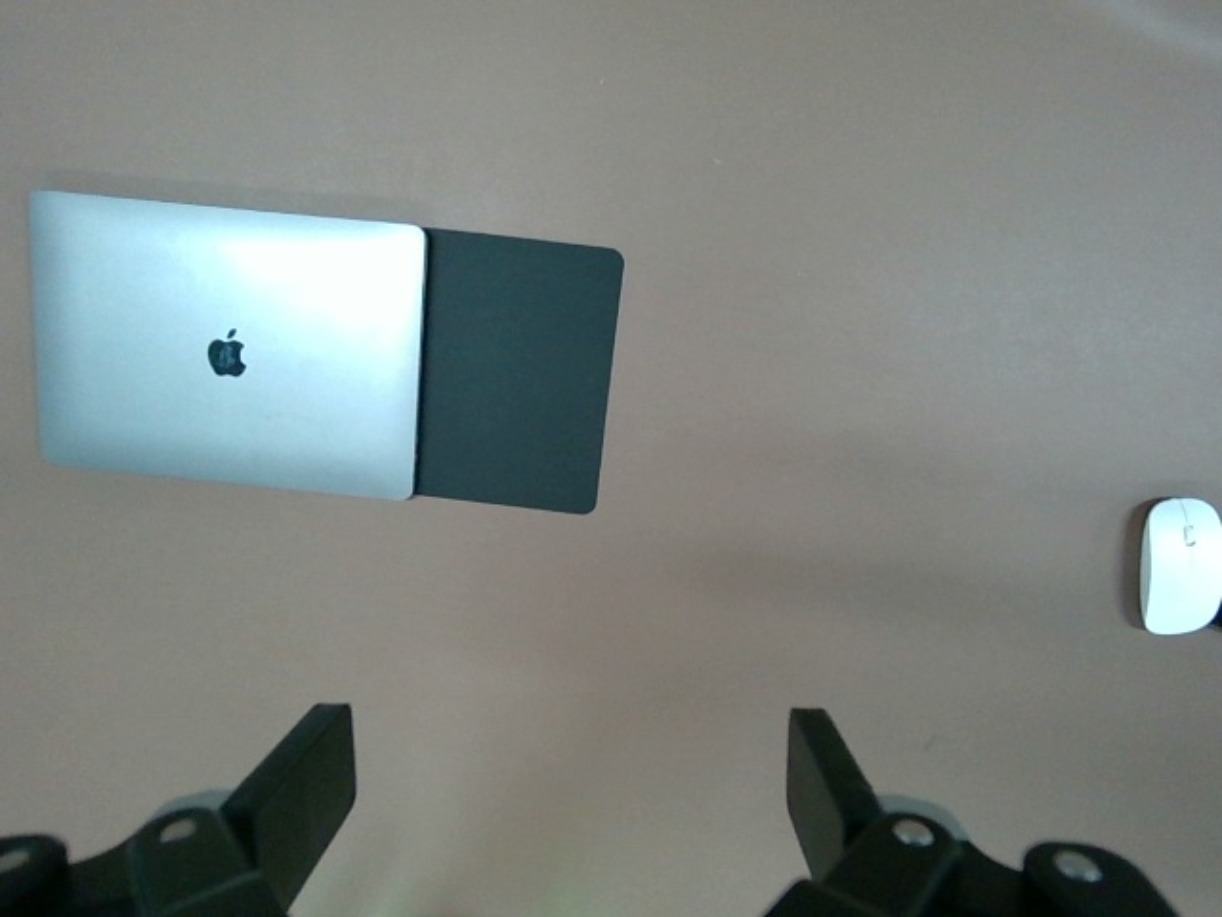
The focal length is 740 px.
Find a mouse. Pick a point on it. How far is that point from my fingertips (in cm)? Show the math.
Where the fingertips would meet: pixel (570, 746), depth: about 16.4 cm
Mouse: pixel (1180, 566), depth: about 56.9 cm
Ahead = object depth - fingertip depth = 56.9 - 16.4 = 40.5 cm
Right of the fingertips: about 44.8 cm
Down from the fingertips: about 1.5 cm
Total distance = sqrt(ahead^2 + right^2 + down^2) = sqrt(40.5^2 + 44.8^2 + 1.5^2) = 60.4 cm
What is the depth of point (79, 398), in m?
0.581
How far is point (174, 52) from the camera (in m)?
0.545
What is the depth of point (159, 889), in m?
0.092
